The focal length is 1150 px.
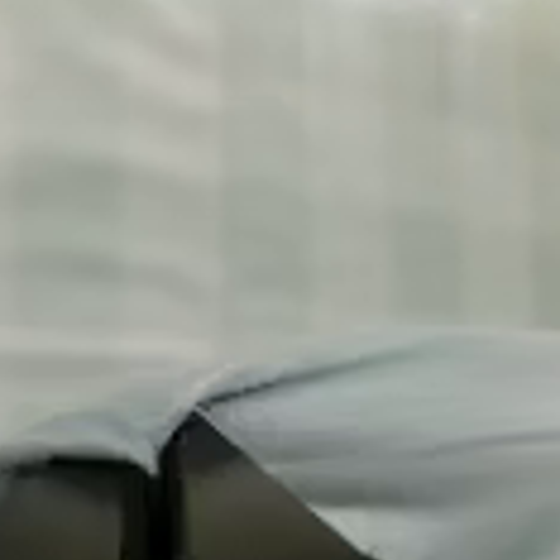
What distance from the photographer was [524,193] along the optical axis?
19.51 inches

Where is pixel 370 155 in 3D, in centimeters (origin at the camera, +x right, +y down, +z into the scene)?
(3.5, -4.8, 44.6)

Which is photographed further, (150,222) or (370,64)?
(370,64)

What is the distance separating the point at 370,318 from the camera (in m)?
0.433

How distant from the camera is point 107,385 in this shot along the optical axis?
363 mm

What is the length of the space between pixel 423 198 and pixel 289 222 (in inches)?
2.69

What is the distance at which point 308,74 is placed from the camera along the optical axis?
433 mm

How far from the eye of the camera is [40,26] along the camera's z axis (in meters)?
0.367

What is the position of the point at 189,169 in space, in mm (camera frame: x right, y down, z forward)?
(-31, -38, 394)

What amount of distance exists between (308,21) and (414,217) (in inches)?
3.39

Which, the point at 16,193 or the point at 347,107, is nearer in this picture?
the point at 16,193

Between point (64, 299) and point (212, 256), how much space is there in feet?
0.196

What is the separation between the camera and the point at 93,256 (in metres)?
0.367

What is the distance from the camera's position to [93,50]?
37.8 centimetres

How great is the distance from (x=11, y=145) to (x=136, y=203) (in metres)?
0.047

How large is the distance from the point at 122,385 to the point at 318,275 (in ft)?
0.303

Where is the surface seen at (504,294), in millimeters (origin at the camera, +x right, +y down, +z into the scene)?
(91, 6, 478)

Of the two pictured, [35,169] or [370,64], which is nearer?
[35,169]

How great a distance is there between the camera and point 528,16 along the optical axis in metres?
0.513

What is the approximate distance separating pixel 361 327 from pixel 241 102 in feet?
0.308

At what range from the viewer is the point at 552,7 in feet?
1.719
